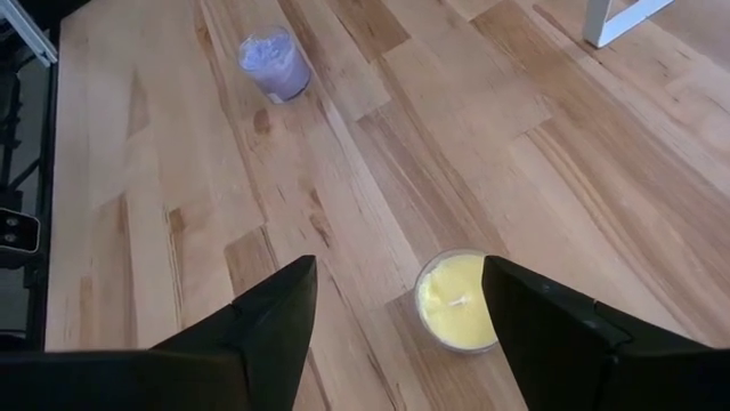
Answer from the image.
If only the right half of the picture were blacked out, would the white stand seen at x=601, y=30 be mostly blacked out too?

Yes.

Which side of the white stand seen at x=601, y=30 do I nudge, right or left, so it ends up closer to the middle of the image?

Right.

